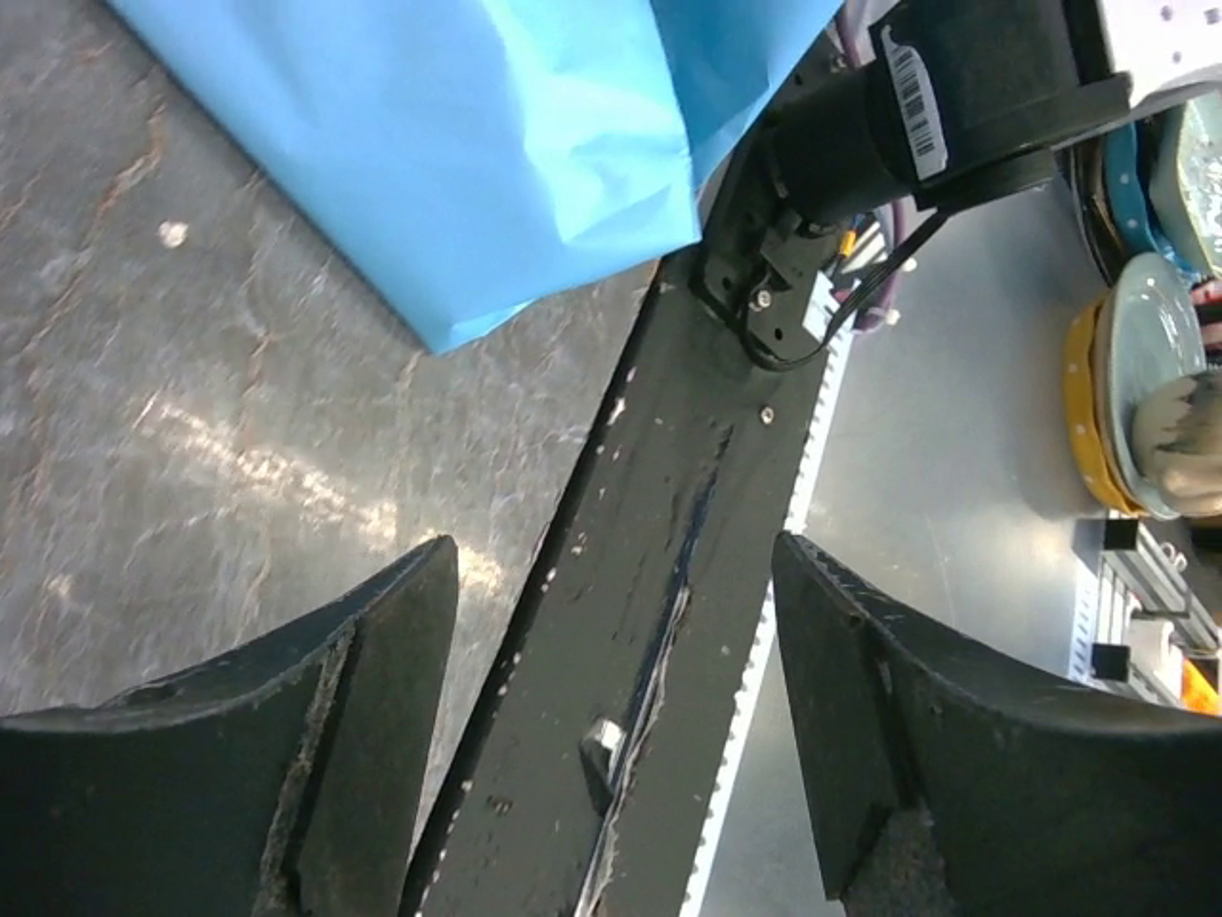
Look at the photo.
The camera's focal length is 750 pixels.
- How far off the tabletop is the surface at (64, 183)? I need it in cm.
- ~0.0 cm
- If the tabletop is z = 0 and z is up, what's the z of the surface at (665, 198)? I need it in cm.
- ~8.3 cm
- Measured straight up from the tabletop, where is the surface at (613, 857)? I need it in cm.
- ~0.0 cm
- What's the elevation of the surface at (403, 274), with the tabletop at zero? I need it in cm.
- ~2.2 cm
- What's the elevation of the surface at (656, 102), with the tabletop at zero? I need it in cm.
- ~9.1 cm
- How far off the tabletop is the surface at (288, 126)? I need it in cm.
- ~2.9 cm
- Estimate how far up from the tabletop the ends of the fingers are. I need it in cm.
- ~11.5 cm
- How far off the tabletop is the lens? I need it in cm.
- ~23.2 cm
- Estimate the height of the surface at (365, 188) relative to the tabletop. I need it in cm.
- ~3.3 cm
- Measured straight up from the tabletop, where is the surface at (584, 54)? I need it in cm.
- ~8.6 cm
